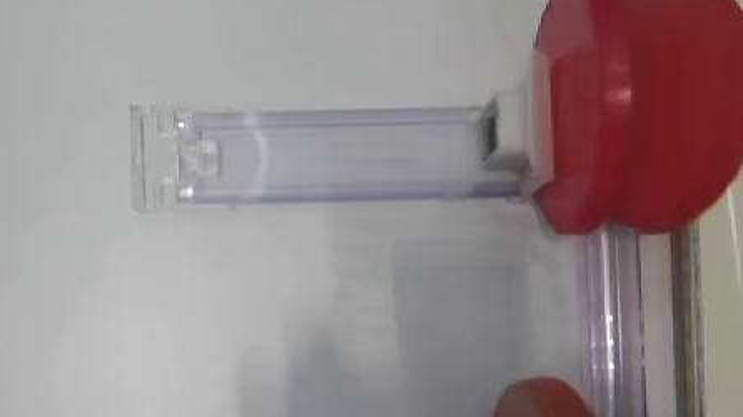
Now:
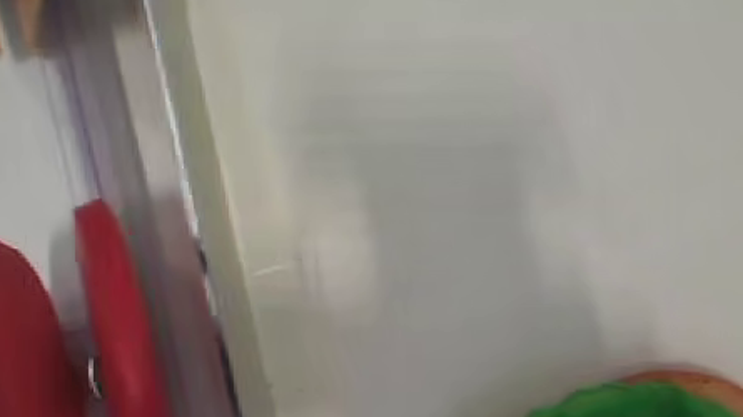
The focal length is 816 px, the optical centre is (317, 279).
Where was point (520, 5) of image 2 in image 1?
out of view
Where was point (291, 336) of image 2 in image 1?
hidden
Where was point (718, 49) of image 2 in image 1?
out of view
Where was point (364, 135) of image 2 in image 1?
out of view
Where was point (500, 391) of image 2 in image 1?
out of view
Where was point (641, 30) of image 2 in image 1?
out of view
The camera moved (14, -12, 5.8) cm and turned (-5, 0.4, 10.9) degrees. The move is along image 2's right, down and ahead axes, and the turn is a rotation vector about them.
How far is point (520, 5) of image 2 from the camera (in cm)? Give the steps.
Match in image 1: out of view, so can't triangulate
Depth ≈ 24.8 cm
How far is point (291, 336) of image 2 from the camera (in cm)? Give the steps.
Match in image 1: hidden, so can't triangulate
Depth ≈ 25.0 cm
